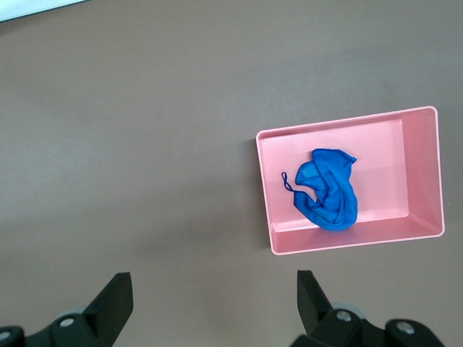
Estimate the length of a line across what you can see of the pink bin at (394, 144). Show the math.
Actual size ≈ 25.9 cm
Opposite edges: (345, 119), (362, 244)
Size in pixels = √((362 - 345)² + (244 - 119)²) = 126 px
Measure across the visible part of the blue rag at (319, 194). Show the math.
Actual size ≈ 16.5 cm
Opposite edges: (319, 149), (320, 225)
Size in pixels = √((320 - 319)² + (225 - 149)²) = 76 px
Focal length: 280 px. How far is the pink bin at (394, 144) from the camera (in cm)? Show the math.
Depth = focal length · actual size / size in pixels = 280 · 25.9 / 126 = 57.6 cm
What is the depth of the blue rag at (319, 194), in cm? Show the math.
Depth = focal length · actual size / size in pixels = 280 · 16.5 / 76 = 60.8 cm
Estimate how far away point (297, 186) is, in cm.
62.2
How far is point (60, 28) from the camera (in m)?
0.620
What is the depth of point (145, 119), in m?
0.632
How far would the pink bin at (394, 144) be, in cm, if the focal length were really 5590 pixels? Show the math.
Depth = focal length · actual size / size in pixels = 5590 · 25.9 / 126 = 1149.1 cm
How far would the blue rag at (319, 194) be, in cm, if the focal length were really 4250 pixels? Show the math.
Depth = focal length · actual size / size in pixels = 4250 · 16.5 / 76 = 922.7 cm
